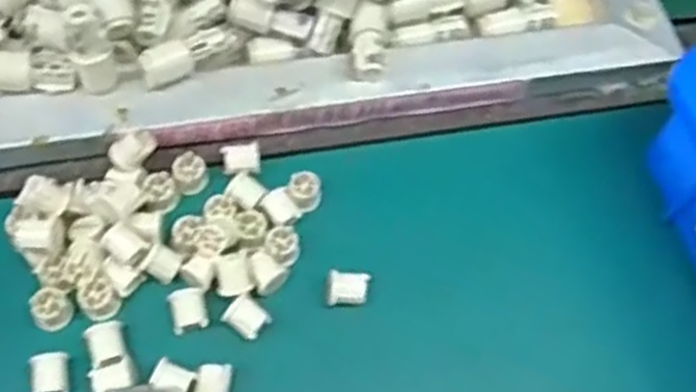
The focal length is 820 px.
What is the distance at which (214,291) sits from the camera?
37.6 cm

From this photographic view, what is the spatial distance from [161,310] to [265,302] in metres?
0.047

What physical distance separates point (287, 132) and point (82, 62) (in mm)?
105

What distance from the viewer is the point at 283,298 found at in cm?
38.3

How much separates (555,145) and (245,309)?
184 millimetres

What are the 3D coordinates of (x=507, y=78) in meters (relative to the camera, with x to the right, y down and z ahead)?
(0.083, -0.061, 0.426)

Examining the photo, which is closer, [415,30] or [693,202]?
[693,202]

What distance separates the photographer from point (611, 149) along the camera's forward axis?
17.09 inches

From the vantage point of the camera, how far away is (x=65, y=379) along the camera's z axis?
354 millimetres

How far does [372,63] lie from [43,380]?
0.689 ft

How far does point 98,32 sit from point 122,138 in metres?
0.050

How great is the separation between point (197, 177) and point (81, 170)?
2.31 inches

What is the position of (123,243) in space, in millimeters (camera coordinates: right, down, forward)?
(-100, 21, 364)

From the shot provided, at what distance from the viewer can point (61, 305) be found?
36.5cm

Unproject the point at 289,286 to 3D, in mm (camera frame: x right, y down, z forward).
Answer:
(-27, 42, 384)

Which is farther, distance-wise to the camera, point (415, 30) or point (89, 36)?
point (415, 30)

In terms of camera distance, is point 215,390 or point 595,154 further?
point 595,154

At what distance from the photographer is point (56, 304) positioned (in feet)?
1.191

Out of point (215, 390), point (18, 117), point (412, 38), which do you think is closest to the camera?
point (215, 390)

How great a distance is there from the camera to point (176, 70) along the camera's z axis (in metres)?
0.392

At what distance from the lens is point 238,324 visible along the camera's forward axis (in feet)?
1.199

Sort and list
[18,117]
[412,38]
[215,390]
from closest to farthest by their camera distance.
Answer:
[215,390]
[18,117]
[412,38]

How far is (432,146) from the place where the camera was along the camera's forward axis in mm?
424
